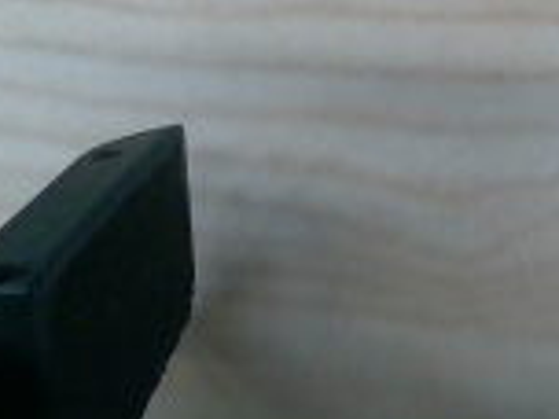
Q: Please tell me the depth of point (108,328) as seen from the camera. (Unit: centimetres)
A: Its depth is about 7.6 centimetres.
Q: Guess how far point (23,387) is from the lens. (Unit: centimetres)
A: It's about 6.7 centimetres away.
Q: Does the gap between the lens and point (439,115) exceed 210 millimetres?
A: no
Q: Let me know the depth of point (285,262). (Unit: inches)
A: Looks like 4.4 inches.
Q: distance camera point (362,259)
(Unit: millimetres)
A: About 110 millimetres from the camera.
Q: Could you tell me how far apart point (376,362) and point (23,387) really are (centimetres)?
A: My estimate is 5.0 centimetres.
